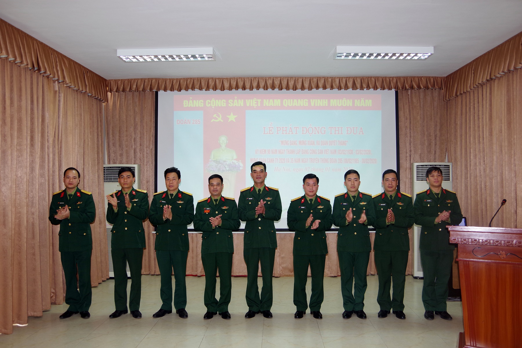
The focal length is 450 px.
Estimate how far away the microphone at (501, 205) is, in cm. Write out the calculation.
Opposite edges: (505, 199), (488, 226)
Actual size parallel to the image plane ≈ 29.8 cm
Size in pixels = √((505 − 488)² + (226 − 199)²) = 32 px
Distance from the camera = focal length × actual size ÷ size in pixels = 450 × 29.8 ÷ 32 = 419.1 cm
